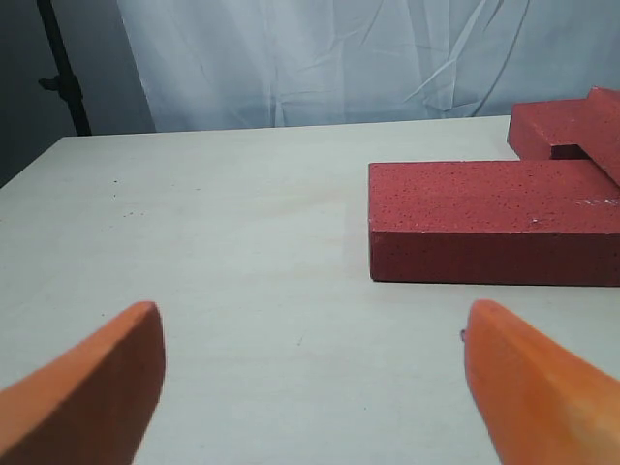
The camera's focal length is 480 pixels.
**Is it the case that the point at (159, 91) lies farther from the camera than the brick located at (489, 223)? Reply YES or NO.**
YES

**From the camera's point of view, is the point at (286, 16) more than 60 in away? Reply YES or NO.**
NO

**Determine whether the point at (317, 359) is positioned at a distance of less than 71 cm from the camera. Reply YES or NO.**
YES

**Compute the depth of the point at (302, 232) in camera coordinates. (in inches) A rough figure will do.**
Roughly 19 in from the viewpoint.

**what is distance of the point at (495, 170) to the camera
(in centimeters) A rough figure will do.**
Estimated at 45 cm.

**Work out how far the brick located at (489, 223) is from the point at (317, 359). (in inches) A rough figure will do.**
Just about 7 in.

